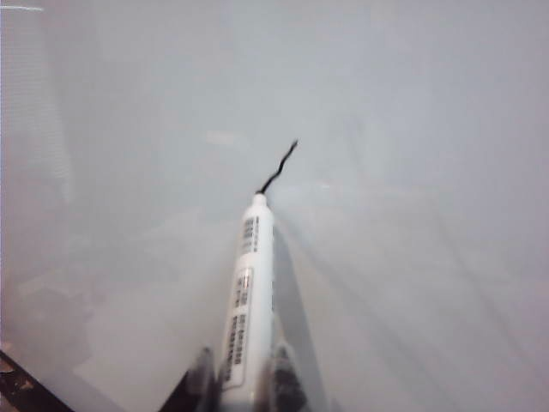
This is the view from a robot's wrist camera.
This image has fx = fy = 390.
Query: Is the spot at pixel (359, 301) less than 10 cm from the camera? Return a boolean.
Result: False
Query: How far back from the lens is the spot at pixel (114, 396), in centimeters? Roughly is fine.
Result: 38 cm
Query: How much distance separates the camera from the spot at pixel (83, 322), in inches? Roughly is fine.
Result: 15 in
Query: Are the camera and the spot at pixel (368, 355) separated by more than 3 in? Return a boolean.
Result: True
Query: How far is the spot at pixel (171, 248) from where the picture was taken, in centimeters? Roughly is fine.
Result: 25 cm
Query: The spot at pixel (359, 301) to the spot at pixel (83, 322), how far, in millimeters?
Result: 298 mm
